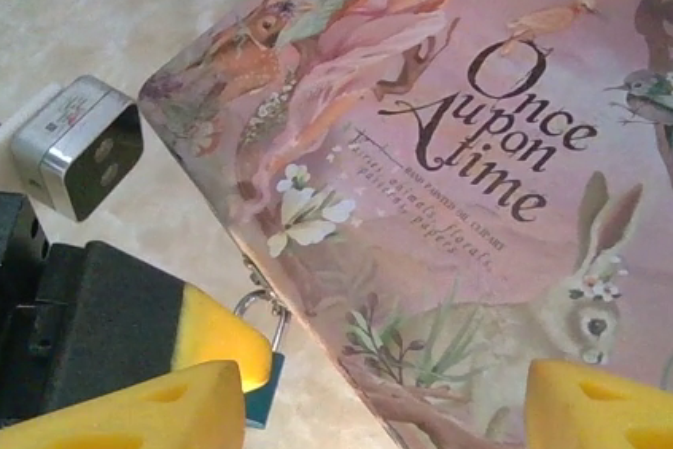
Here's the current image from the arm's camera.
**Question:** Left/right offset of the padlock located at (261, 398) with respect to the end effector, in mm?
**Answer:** 40 to the left

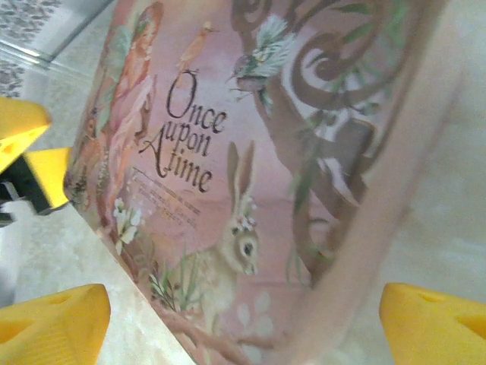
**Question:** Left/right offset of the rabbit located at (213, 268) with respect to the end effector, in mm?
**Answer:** 13 to the left

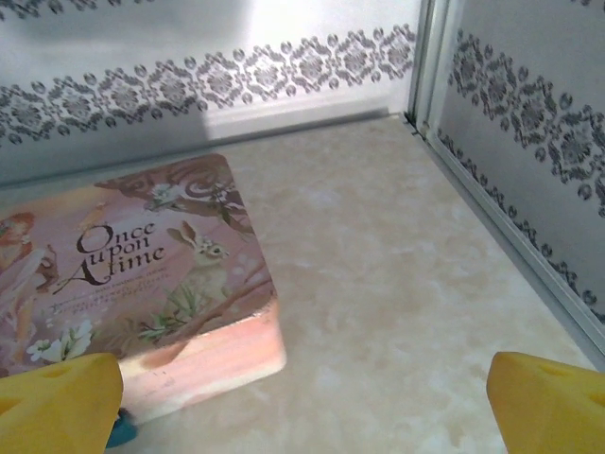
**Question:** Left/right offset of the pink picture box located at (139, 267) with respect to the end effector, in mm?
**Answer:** 109 to the left

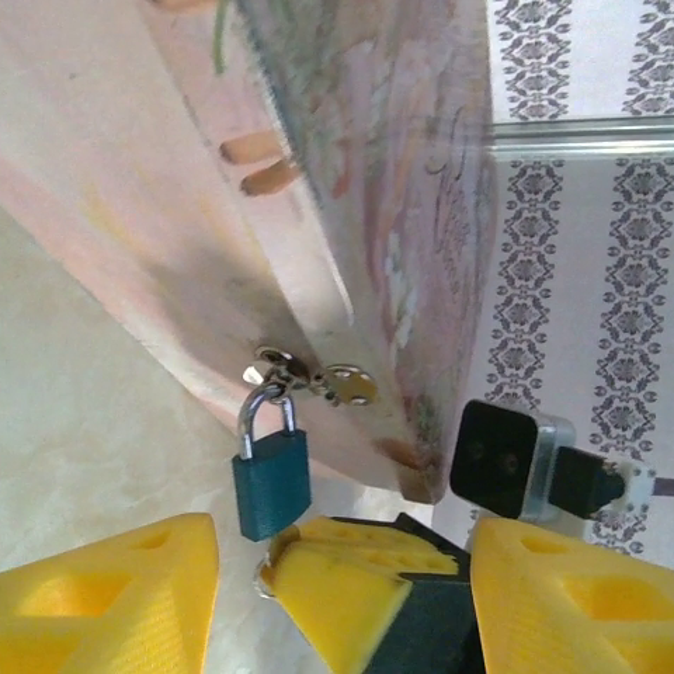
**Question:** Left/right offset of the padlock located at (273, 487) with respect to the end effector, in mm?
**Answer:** 20 to the left

